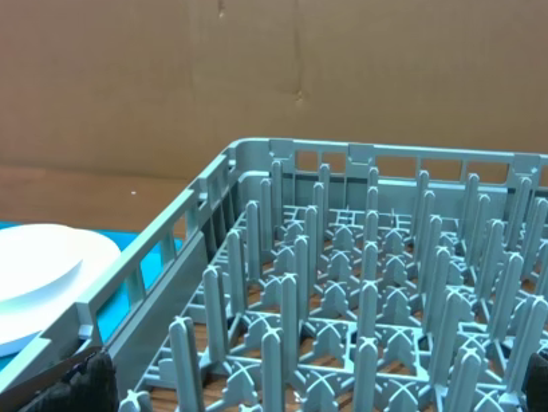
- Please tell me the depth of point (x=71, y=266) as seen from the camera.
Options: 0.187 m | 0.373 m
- 0.373 m
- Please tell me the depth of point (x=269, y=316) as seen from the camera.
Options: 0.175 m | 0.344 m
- 0.344 m
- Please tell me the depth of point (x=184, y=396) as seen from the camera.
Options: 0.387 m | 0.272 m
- 0.272 m
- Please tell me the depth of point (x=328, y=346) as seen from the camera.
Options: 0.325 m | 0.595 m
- 0.325 m
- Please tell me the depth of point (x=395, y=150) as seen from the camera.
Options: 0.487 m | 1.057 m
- 0.487 m
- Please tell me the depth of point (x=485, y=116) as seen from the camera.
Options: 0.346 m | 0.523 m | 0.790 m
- 0.523 m
